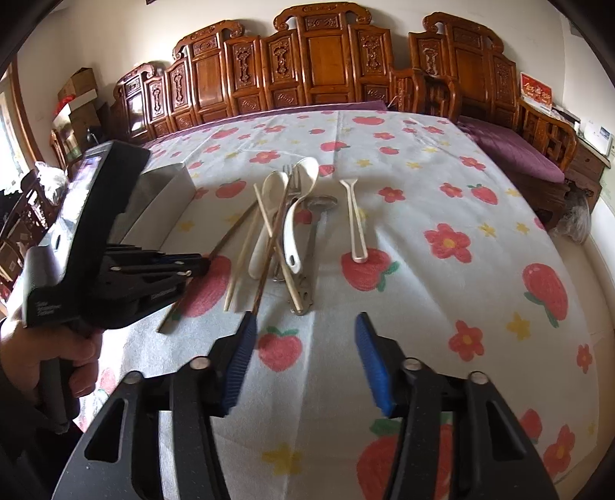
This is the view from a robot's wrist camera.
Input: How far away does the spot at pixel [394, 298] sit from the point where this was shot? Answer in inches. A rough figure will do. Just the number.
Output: 7
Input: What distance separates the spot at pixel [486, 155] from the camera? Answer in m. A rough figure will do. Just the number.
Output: 0.36
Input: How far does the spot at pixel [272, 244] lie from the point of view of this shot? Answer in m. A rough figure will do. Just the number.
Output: 0.23
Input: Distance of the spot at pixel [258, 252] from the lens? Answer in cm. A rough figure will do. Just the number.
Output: 23
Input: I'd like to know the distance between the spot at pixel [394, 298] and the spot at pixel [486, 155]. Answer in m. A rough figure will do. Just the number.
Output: 0.42
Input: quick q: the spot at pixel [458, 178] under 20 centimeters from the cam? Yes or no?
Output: No.
